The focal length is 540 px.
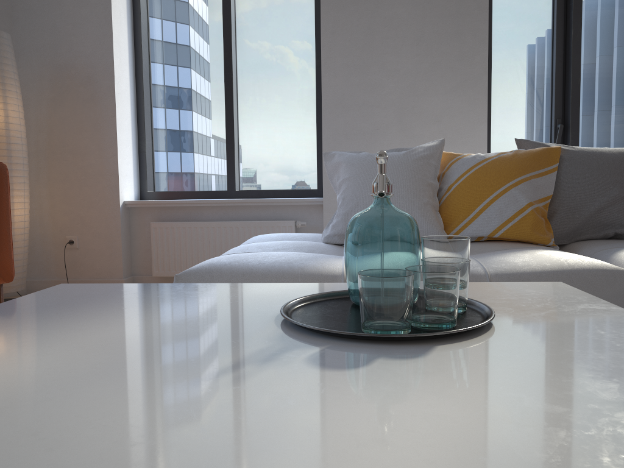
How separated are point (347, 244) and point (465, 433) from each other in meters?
0.50

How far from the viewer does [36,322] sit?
2.77 ft

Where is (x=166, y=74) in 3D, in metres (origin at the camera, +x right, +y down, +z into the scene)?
(-1.03, -1.14, 3.84)

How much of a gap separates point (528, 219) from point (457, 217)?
260 mm

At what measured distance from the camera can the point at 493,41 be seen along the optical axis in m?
3.67

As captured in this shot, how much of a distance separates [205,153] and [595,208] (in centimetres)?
261

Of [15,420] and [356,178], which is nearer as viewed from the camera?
[15,420]

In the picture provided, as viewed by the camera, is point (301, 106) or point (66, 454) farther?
point (301, 106)

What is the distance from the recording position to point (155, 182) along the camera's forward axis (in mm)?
3900

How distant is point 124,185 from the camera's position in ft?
11.6

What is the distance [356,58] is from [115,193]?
1732 millimetres

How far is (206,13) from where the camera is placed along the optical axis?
3784 millimetres

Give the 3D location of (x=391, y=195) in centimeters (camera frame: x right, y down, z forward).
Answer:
(13, -7, 91)

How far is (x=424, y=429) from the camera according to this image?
17.6 inches

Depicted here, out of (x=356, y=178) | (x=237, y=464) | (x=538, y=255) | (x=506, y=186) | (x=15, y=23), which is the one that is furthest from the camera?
(x=15, y=23)

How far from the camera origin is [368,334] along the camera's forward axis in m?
0.69

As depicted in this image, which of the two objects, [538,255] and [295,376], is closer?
[295,376]

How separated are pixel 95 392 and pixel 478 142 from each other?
3084 millimetres

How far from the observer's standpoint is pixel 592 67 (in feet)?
12.0

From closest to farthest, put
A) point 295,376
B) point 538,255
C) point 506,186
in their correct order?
point 295,376 → point 538,255 → point 506,186

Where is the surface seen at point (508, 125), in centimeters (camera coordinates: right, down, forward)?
(135, -75, 371)

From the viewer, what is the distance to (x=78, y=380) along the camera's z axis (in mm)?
575

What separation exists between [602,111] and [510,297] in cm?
326
